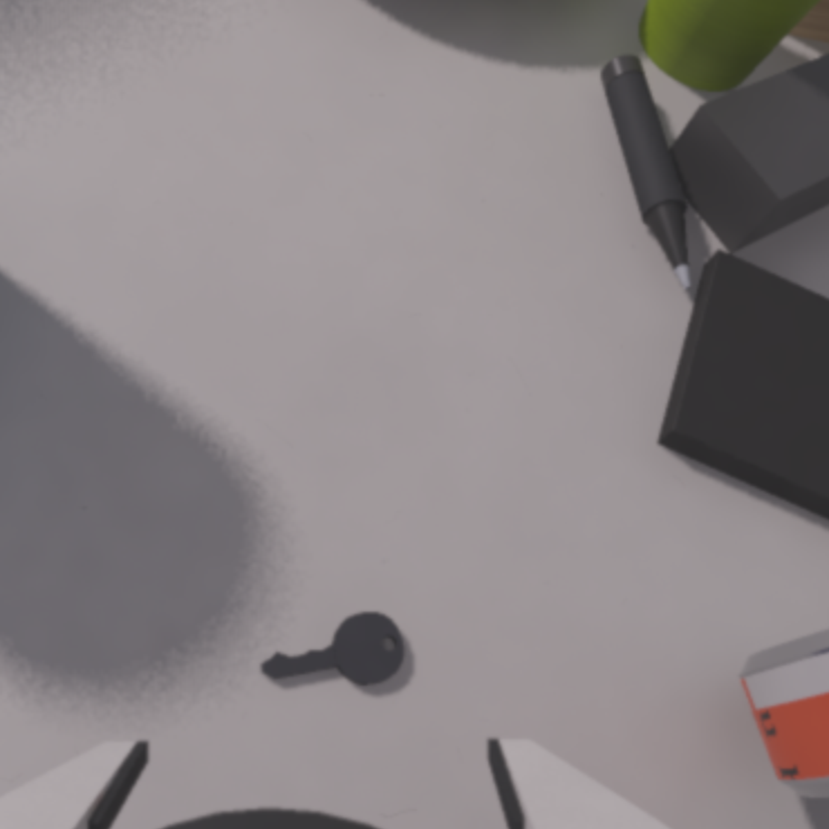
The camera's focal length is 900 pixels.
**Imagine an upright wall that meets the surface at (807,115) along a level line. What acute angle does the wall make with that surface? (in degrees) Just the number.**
90

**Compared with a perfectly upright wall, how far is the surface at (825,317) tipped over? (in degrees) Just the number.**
90

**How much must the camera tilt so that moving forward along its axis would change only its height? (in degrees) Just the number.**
29

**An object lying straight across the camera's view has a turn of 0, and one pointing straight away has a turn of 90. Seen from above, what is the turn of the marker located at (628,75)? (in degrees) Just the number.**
81

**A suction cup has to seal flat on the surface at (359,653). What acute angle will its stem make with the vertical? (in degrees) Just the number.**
0

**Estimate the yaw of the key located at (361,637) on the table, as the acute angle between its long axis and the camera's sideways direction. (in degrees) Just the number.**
14

